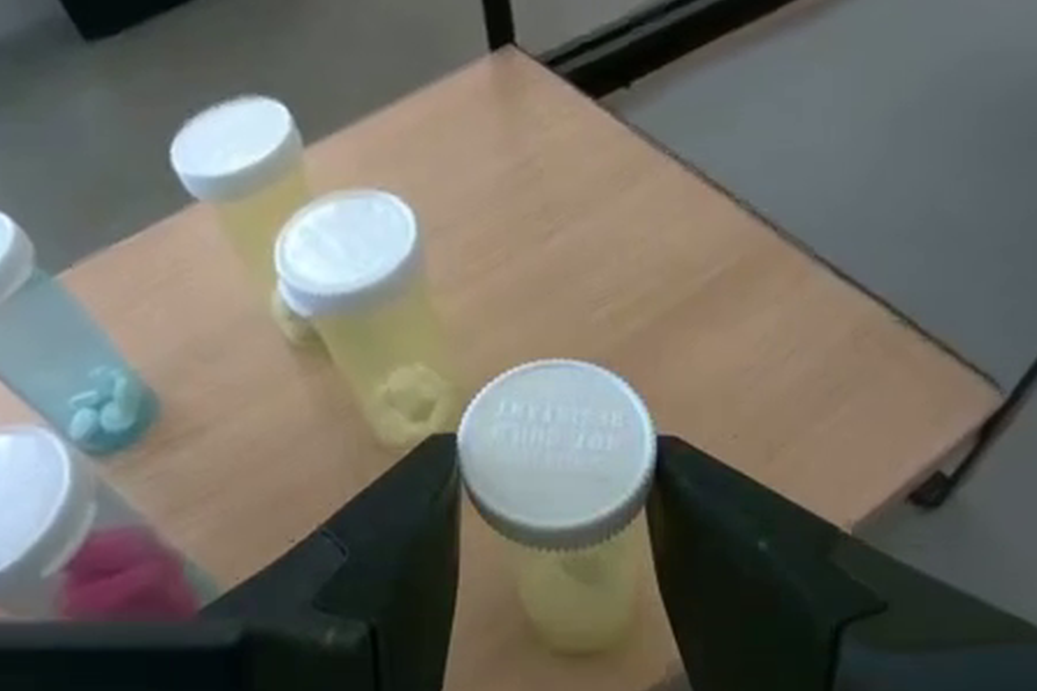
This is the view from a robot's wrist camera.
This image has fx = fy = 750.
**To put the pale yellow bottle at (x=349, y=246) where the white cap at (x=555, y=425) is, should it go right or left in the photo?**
right

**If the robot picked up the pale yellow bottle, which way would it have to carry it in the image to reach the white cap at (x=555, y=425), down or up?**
down

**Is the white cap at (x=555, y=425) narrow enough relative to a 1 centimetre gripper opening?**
no

